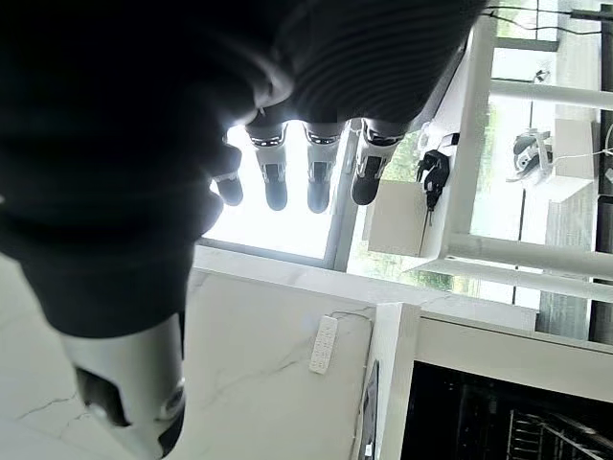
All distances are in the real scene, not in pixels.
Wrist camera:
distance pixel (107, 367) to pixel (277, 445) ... 1247 millimetres.
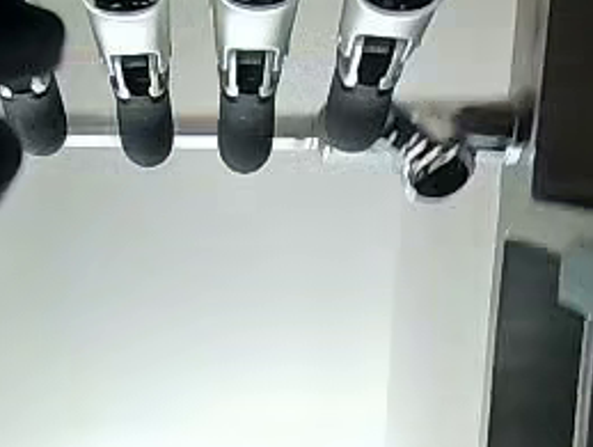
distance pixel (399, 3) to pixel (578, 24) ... 343 millimetres.
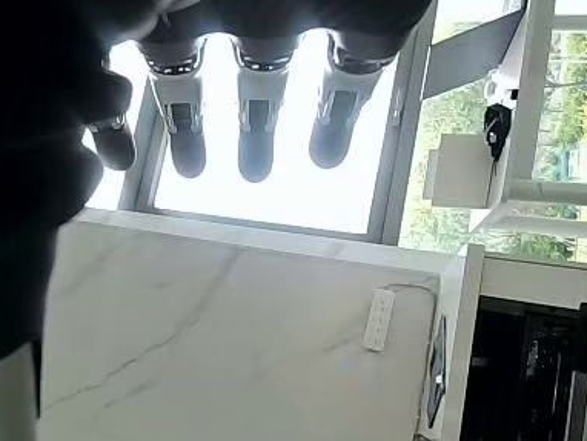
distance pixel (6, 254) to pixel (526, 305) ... 1210 millimetres.
